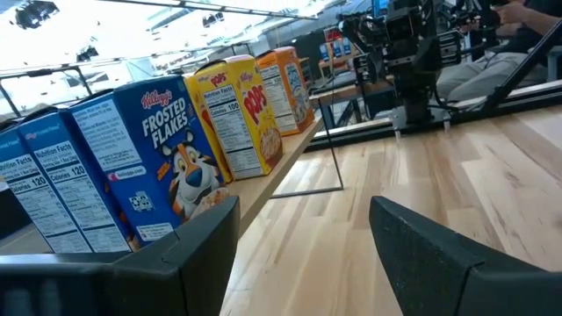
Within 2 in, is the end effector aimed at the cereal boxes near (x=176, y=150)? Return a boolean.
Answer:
False
